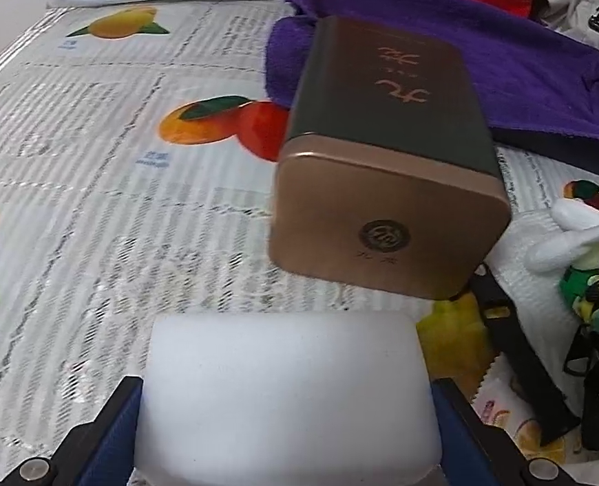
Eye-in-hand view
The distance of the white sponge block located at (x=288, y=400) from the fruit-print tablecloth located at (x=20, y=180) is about 18.4 cm.
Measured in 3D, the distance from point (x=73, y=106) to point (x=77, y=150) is 4.7 cm.
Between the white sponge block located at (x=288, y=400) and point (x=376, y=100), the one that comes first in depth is the white sponge block located at (x=288, y=400).
